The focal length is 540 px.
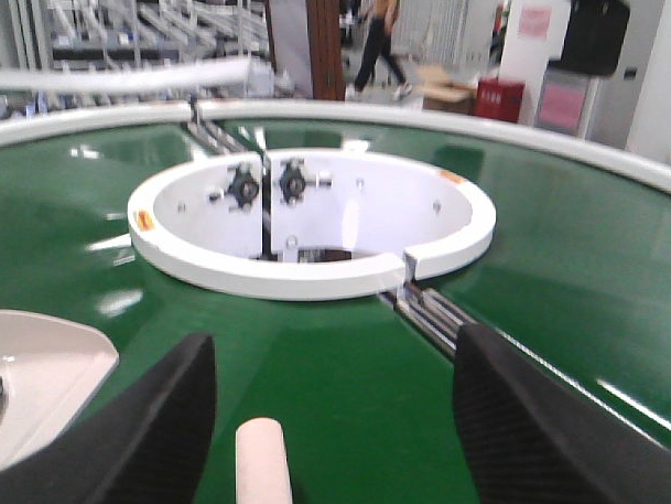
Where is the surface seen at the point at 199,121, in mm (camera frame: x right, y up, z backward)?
(-391, 377, -1562)

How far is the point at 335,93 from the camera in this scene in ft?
6.95

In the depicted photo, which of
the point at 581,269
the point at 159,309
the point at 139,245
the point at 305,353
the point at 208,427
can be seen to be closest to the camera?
the point at 208,427

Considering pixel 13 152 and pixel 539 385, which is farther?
pixel 13 152

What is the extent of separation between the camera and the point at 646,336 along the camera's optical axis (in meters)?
0.70

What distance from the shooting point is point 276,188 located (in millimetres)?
1201

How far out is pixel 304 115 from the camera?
1.69 meters

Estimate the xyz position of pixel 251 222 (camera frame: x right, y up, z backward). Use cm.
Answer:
(-18.3, 6.6, -119.0)

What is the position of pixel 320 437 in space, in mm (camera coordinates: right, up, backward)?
(-14, -173, -517)

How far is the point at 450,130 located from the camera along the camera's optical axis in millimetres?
1641

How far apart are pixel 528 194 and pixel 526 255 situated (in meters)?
0.31

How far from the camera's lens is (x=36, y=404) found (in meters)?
0.53

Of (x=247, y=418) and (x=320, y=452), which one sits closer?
(x=320, y=452)

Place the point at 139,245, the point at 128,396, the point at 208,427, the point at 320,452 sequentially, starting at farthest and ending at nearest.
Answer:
the point at 139,245
the point at 320,452
the point at 208,427
the point at 128,396

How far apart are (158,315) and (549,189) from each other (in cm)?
90.3

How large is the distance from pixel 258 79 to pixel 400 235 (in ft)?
3.73

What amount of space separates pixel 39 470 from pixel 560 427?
0.07 m

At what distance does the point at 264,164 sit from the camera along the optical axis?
116.5 cm

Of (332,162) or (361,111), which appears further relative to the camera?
(361,111)

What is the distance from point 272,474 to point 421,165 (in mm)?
868

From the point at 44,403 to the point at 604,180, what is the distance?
1216mm

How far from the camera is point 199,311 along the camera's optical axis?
688 millimetres

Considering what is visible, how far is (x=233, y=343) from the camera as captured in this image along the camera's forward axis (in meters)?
0.64
